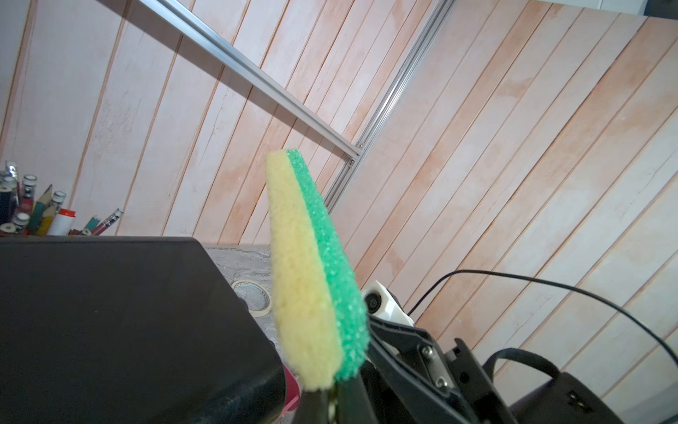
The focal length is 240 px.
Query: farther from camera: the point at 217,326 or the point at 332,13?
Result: The point at 332,13.
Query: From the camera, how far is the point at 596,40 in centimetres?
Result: About 54.2 centimetres.
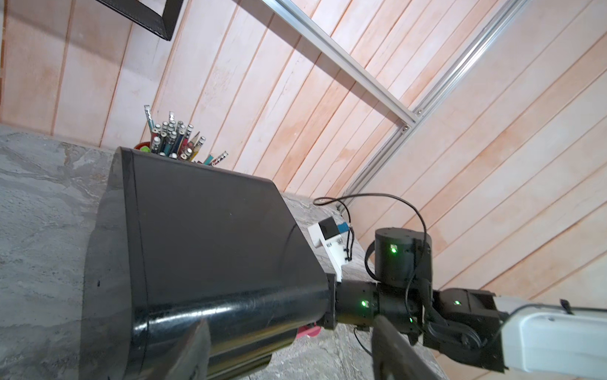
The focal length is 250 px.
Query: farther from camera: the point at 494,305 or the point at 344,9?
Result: The point at 344,9.
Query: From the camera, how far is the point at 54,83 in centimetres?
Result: About 37.7 centimetres.
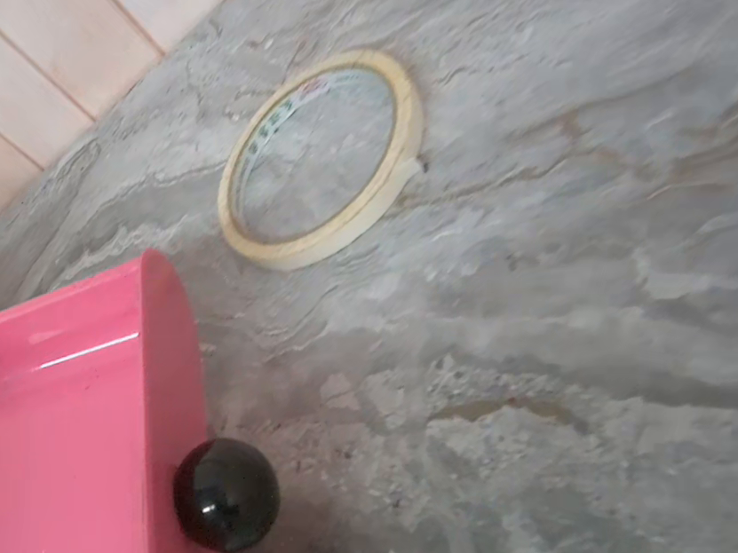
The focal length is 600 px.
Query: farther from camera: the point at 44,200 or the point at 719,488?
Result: The point at 44,200.
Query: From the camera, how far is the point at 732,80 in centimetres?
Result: About 20.9 centimetres.
